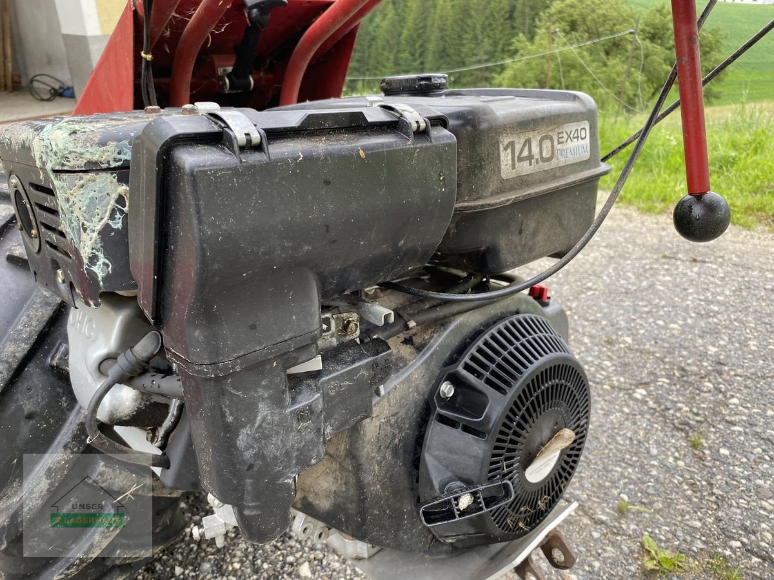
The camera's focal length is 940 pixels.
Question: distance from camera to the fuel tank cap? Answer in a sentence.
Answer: From the lens, the fuel tank cap is about 98.3 centimeters away.

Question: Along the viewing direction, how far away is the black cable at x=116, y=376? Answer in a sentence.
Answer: From where the picture was taken, the black cable at x=116, y=376 is about 79.8 centimeters away.

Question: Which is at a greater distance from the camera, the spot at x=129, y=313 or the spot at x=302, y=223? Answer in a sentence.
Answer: Depth comparison of the spot at x=129, y=313 and the spot at x=302, y=223: the farther is the spot at x=129, y=313.

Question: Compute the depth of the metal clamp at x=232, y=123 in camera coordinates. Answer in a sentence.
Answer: From the viewpoint of this photo, the metal clamp at x=232, y=123 is 66.7 centimeters away.

